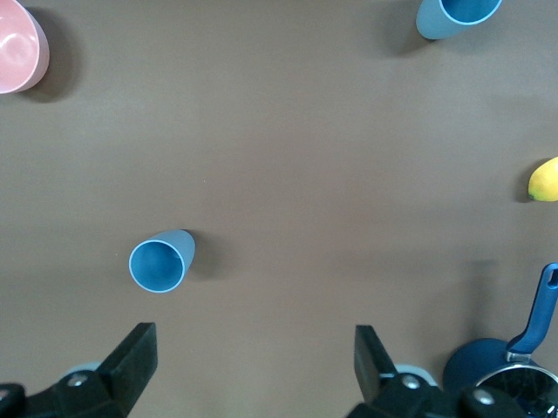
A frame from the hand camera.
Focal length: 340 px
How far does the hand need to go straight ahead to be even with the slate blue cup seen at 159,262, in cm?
36.1 cm.
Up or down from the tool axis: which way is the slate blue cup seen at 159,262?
In the end effector's frame, pointing straight at the slate blue cup seen at 159,262 requires the gripper to move down.
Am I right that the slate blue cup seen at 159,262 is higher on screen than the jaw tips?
Yes.
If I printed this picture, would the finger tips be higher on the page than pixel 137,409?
Yes.
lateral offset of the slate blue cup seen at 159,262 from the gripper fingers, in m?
For the slate blue cup seen at 159,262: 0.177 m to the left.
